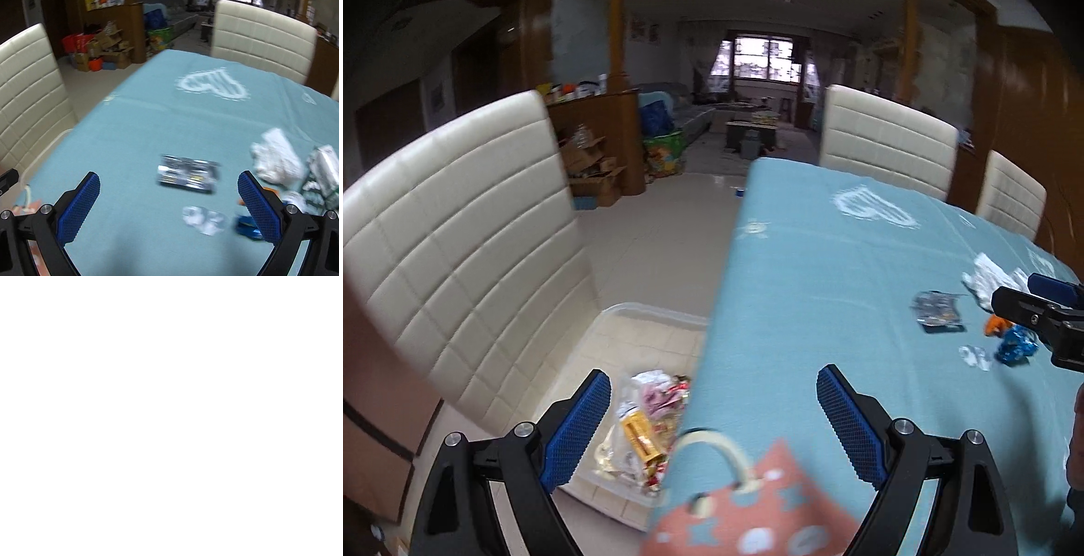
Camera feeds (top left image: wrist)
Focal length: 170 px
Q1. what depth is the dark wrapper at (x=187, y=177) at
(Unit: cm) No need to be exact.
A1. ~22 cm

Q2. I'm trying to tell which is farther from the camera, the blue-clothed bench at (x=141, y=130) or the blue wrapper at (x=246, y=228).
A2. the blue-clothed bench

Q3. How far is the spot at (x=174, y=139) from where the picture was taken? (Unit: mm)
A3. ~263 mm

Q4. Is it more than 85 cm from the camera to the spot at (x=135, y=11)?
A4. yep

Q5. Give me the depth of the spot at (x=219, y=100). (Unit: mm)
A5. ~329 mm

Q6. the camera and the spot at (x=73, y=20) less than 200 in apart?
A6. yep

